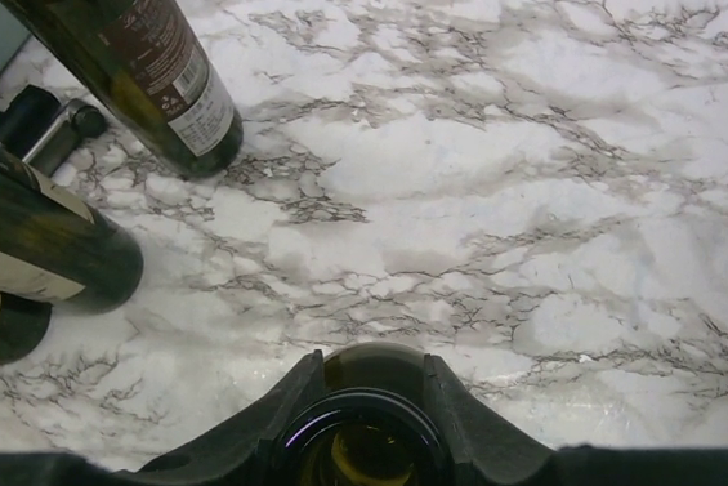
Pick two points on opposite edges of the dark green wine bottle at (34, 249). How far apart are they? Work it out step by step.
Actual size ≈ 7.0 cm
Edge pixels: (7, 292), (71, 193)
Size in the image = √((71 - 7)² + (292 - 193)²) = 118 px
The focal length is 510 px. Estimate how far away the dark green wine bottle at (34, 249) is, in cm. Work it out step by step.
Depth = focal length · actual size / size in the image = 510 · 7.0 / 118 = 30.3 cm
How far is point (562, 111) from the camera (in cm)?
40.7
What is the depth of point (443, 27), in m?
0.429
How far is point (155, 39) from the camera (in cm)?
27.5
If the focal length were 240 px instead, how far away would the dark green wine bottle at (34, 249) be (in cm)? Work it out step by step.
Depth = focal length · actual size / size in the image = 240 · 7.0 / 118 = 14.2 cm
